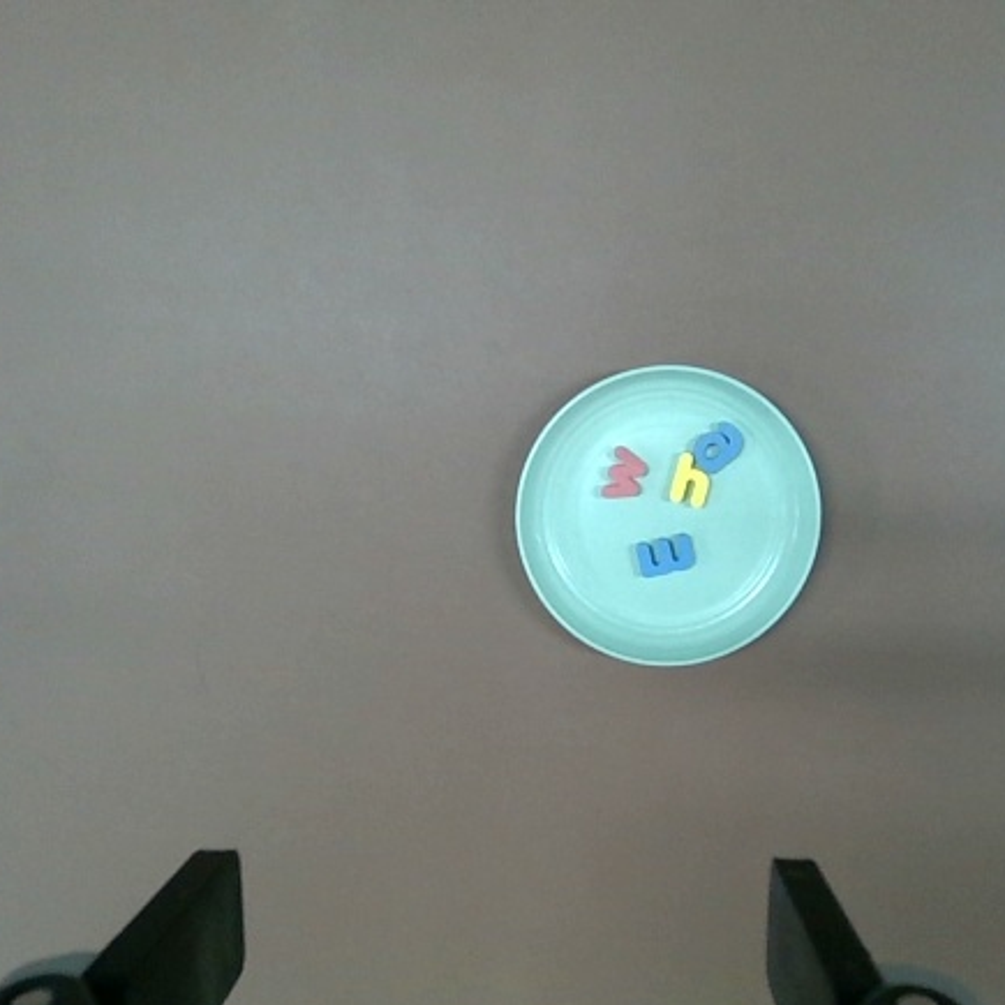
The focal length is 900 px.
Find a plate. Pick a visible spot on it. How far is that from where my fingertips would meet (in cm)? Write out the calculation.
Where the fingertips would meet: pixel (507, 902), depth ≈ 16.4 cm
Plate: pixel (666, 495), depth ≈ 60.7 cm
Ahead = object depth - fingertip depth = 60.7 - 16.4 = 44.3 cm
Right of the fingertips ≈ 8.0 cm
Down from the fingertips ≈ -10.9 cm
Total distance = sqrt(ahead^2 + right^2 + down^2) = sqrt(44.3^2 + 8.0^2 + (-10.9)^2) = 46.3 cm
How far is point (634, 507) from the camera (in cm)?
61.0
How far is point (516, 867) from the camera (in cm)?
67.0
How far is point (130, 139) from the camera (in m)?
0.59
